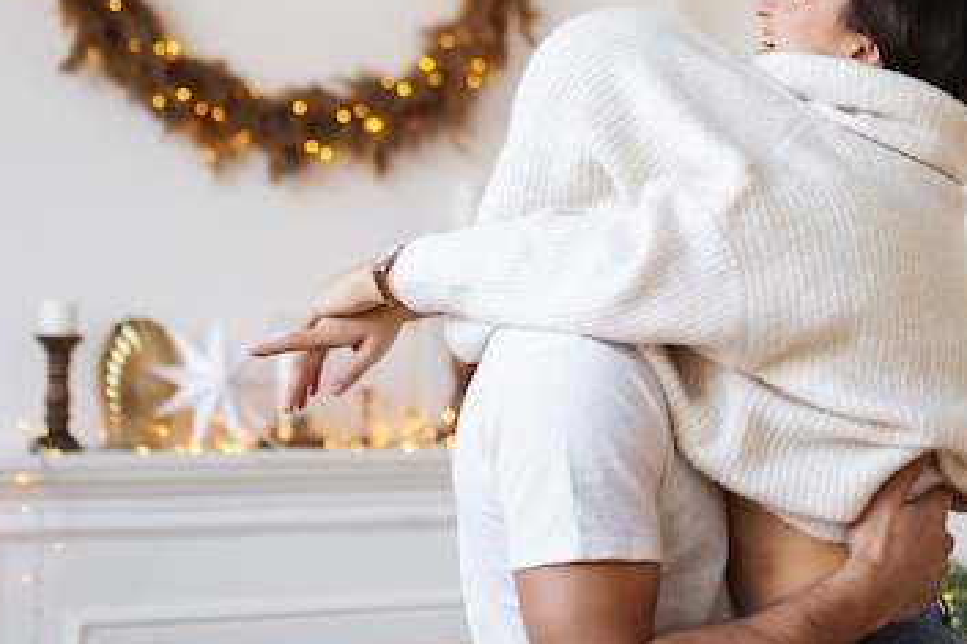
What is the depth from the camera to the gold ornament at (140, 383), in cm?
287.5
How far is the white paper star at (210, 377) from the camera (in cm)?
290.4
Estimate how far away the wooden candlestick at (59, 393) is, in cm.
273.8
